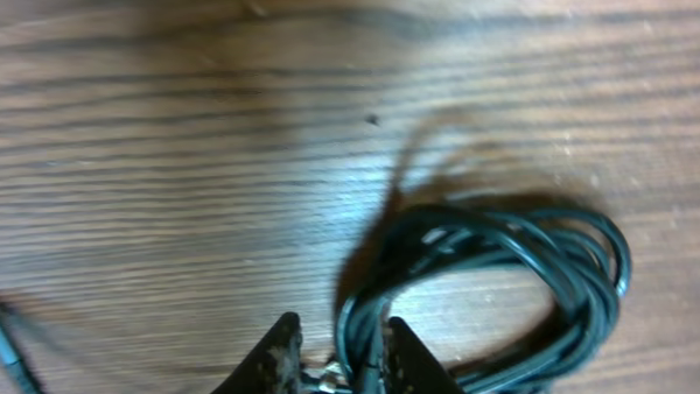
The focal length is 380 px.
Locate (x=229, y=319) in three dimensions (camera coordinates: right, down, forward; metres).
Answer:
(-0.051, 0.052, 0.160)

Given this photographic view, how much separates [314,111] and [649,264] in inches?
5.63

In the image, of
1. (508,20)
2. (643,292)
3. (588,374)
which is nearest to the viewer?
(508,20)

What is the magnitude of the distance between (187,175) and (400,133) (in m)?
0.07

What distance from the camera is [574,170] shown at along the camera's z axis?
0.12 metres

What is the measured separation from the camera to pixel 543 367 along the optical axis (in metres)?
0.17

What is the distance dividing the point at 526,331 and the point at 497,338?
0.01 meters

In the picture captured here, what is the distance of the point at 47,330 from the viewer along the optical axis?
6.34 inches

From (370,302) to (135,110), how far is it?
0.10 metres

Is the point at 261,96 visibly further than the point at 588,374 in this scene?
No

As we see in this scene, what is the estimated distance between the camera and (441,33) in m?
0.10

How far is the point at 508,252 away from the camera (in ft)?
0.41

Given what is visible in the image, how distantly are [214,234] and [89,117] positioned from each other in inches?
2.07

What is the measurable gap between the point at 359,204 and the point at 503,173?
0.05m

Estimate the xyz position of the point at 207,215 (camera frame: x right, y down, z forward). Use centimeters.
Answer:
(-4.9, 0.6, 12.9)

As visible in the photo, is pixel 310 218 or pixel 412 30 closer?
pixel 412 30

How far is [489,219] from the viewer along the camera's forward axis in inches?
4.69

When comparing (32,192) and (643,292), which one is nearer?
(32,192)

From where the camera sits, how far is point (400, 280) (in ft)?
0.43

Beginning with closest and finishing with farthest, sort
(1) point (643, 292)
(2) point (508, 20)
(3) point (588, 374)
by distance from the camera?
(2) point (508, 20), (1) point (643, 292), (3) point (588, 374)

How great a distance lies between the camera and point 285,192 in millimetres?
126

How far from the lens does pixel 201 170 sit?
0.12 m

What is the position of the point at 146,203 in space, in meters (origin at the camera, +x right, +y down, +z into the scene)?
(-0.068, 0.002, 0.126)
